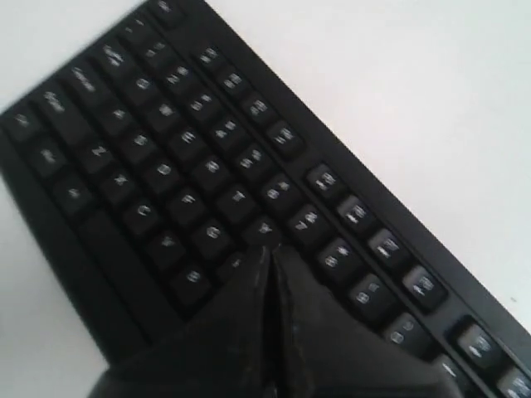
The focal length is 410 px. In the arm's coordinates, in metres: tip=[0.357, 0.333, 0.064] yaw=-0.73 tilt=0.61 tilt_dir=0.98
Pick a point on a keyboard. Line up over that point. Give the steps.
Keyboard: pixel (163, 155)
Spot straight below the gripper: (278, 293)
Offset right in the image ≈ -0.056 m
Offset up in the image ≈ 0.064 m
Image right, in the arm's axes = (cos(yaw), sin(yaw)) = (cos(-0.73), sin(-0.73)) = (0.745, -0.667)
Image up, in the arm's axes = (-sin(yaw), cos(yaw)) = (0.667, 0.745)
Move = offset right × image right + offset up × image up = -0.056 × (0.745, -0.667) + 0.064 × (0.667, 0.745) = (0.001, 0.085) m
Target = tip + move = (0.357, 0.333) + (0.001, 0.085) = (0.358, 0.418) m
Distance to move = √(0.001² + 0.085²) = 0.085 m
Lined up already (within 0.02 m)? 0.085 ≥ 0.02, so no
